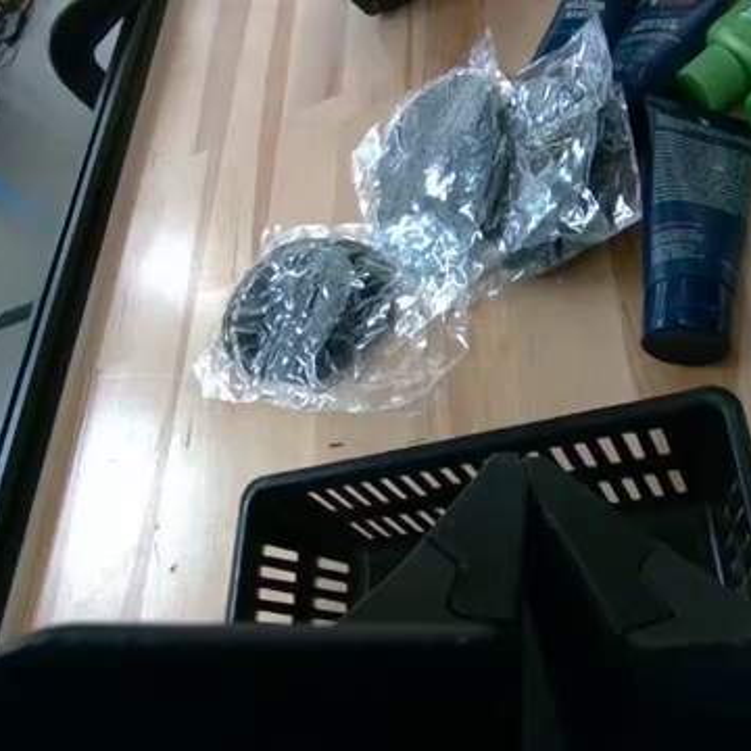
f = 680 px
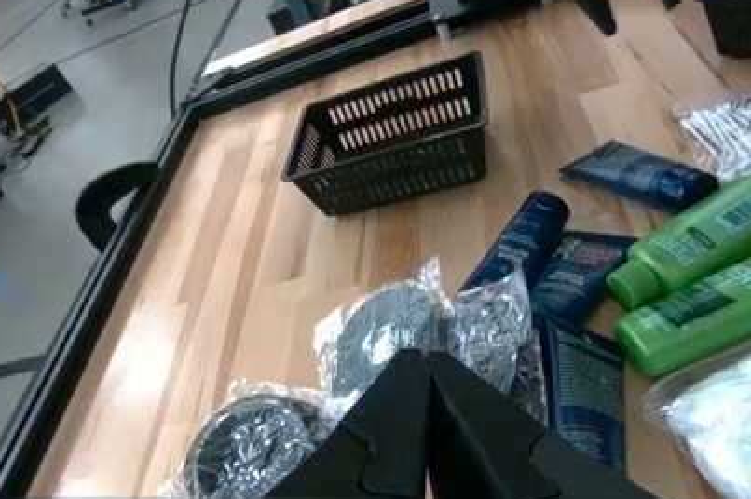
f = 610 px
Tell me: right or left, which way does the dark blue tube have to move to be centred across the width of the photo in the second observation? Left
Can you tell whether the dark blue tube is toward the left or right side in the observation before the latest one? Right
